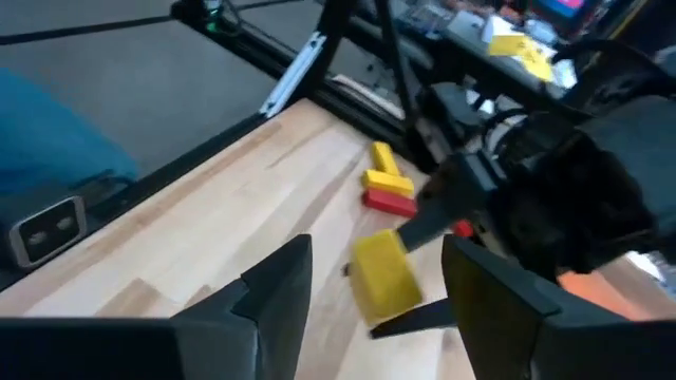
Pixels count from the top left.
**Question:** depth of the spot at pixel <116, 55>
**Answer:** Close to 75.7 in.

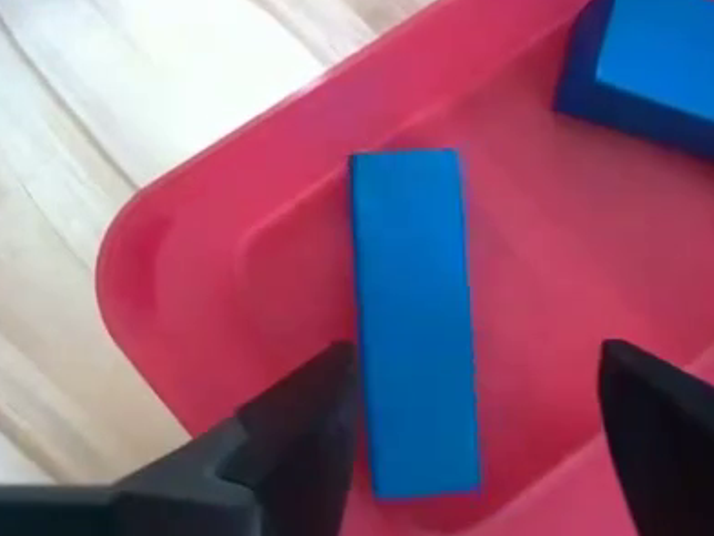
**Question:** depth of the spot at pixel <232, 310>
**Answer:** Close to 6.6 in.

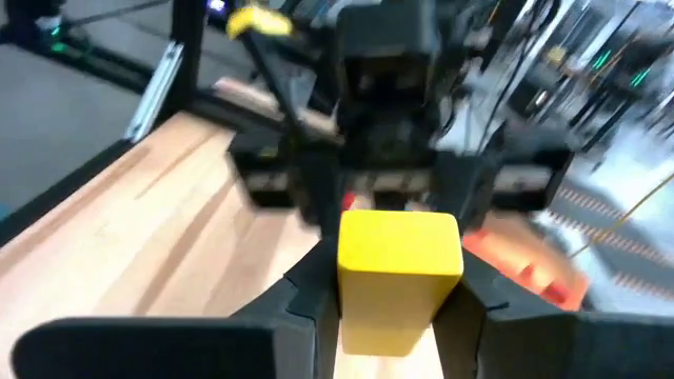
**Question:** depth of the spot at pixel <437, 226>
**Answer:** Close to 3.0 in.

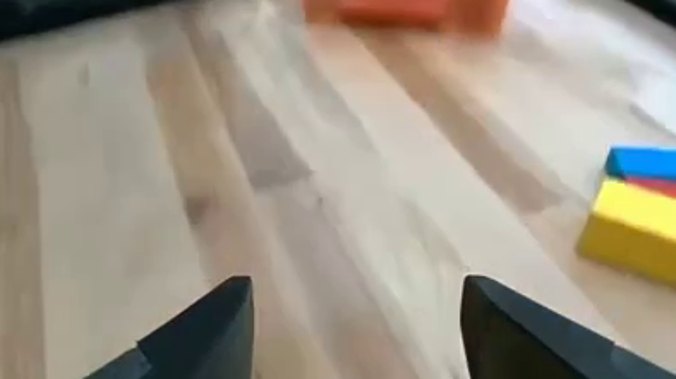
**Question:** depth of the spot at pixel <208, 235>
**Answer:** Close to 12.6 in.

